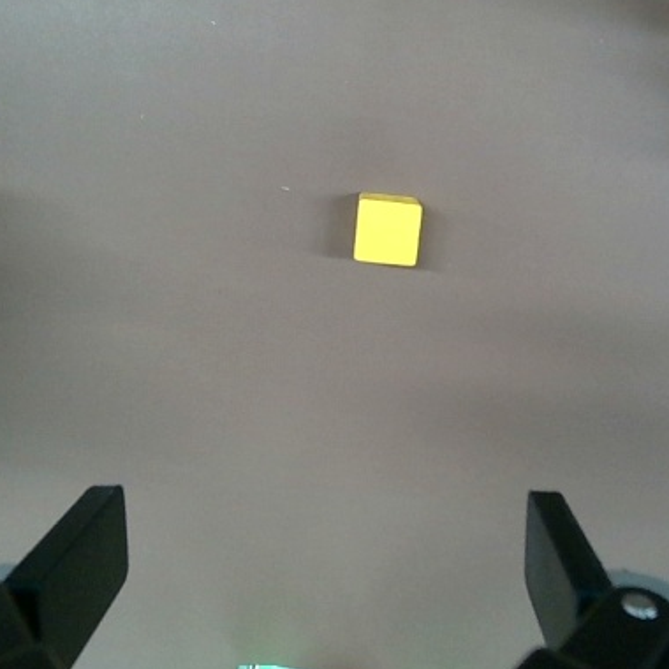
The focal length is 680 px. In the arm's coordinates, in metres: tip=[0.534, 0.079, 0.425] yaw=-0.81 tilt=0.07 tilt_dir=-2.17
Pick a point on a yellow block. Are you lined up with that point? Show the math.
Yellow block: at (386, 238)
Where the gripper would land: (352, 240)
Error right in the image ≈ 0.027 m
Error up in the image ≈ 0.008 m
Image right, in the arm's axes = (cos(yaw), sin(yaw)) = (cos(-0.81), sin(-0.81)) = (0.689, -0.724)
Image up, in the arm's axes = (-sin(yaw), cos(yaw)) = (0.724, 0.689)
Move = error right * image right + error up * image up = 0.027 * (0.689, -0.724) + 0.008 * (0.724, 0.689) = (0.024, -0.014) m
Goal = tip + move = (0.534, 0.079) + (0.024, -0.014) = (0.558, 0.065) m
Length of the move = sqrt(0.024^2 + (-0.014)^2) = 0.028 m
Lined up (within 0.02 m)? 0.028 >= 0.02, so no
